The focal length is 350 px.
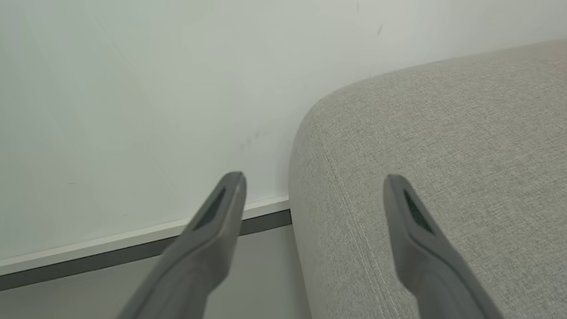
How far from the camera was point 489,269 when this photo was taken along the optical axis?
0.573 ft

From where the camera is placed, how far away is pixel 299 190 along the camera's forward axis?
35.1cm

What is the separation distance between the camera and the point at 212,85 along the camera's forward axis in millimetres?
520

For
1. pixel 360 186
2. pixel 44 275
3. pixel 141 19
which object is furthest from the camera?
pixel 44 275

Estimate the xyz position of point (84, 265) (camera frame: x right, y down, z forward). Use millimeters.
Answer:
(-360, 192, 666)

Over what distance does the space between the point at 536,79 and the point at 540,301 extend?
0.218 metres

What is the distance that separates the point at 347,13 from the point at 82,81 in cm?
37.0

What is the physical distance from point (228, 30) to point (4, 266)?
56.4 cm

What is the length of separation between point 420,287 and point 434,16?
0.523 m

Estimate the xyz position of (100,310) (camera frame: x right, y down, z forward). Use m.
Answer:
(-0.298, 0.247, 0.597)

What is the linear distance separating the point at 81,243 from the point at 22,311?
0.469 ft

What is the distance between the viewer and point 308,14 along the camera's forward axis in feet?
1.568

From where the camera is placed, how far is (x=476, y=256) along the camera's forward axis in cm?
18.2

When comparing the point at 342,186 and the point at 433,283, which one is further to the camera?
the point at 342,186

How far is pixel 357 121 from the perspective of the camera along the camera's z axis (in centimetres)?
32.4

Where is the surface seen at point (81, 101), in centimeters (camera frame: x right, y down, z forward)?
(-27.7, -8.0, 50.8)

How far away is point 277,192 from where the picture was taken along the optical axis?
25.46 inches

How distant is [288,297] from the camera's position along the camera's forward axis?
22.29 inches

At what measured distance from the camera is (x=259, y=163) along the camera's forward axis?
607 mm

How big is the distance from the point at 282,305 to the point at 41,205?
41.6 centimetres

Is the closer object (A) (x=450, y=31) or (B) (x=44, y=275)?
(A) (x=450, y=31)

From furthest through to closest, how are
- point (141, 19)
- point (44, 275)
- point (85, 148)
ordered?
point (44, 275)
point (85, 148)
point (141, 19)

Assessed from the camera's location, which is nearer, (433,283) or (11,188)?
(433,283)
